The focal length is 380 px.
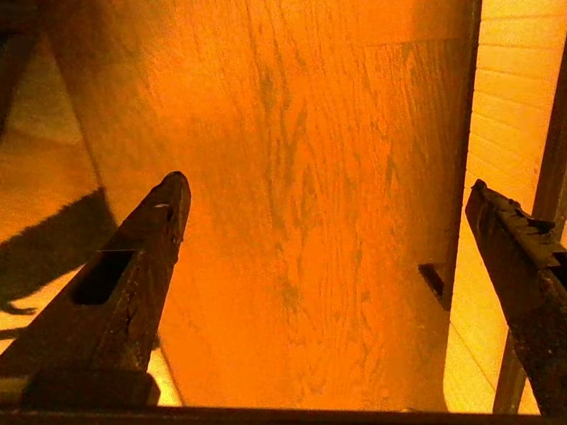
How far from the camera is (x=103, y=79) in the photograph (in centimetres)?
46.2

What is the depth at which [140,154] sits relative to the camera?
50.3cm

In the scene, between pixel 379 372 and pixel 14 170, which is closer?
pixel 14 170

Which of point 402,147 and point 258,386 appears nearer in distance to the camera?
point 402,147

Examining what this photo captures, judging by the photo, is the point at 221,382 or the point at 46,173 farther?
the point at 221,382

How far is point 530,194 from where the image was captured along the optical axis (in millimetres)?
292

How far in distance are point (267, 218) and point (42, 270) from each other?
1.079 ft

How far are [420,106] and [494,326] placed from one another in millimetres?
287

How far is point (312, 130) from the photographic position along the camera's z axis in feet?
1.65

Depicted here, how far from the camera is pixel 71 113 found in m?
0.47

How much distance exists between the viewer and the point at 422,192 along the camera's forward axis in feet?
1.82

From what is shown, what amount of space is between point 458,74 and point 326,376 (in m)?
0.54

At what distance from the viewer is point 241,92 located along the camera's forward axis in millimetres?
480

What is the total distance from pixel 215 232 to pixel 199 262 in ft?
0.18

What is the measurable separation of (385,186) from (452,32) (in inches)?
8.32

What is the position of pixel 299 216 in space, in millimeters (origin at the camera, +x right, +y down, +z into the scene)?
(24, 7, 556)

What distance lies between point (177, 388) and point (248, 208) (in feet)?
1.22

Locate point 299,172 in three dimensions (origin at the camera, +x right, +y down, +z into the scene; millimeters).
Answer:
(23, -55, 527)

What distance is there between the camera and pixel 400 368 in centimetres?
70.0

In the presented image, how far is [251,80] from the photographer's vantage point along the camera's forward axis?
47.4 centimetres

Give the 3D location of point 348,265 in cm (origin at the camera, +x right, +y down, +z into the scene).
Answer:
(10.2, 8.3, 59.7)
